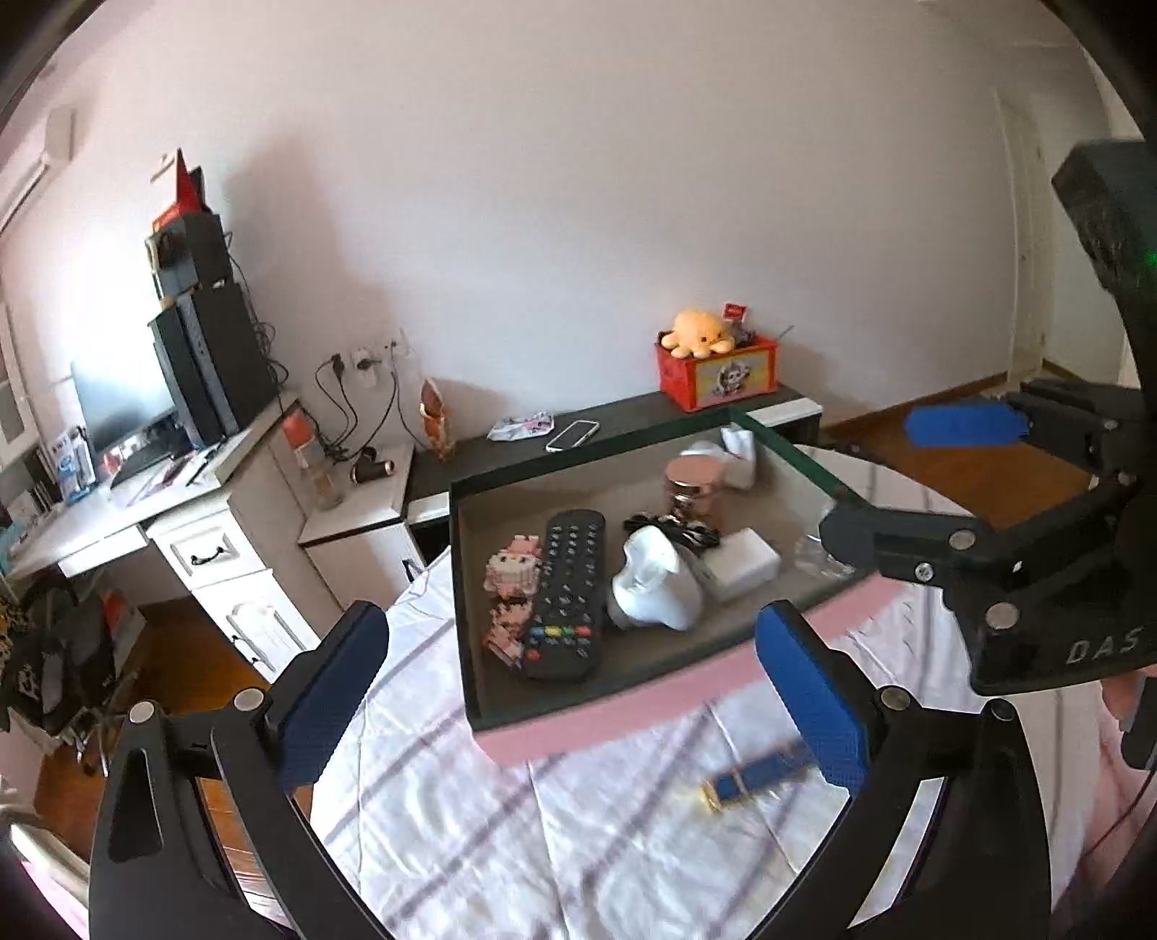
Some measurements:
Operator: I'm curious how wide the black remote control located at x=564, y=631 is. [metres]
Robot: 0.043 m
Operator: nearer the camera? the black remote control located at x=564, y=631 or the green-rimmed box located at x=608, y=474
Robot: The black remote control
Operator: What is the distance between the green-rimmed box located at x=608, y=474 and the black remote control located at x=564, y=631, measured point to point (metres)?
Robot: 0.189 m
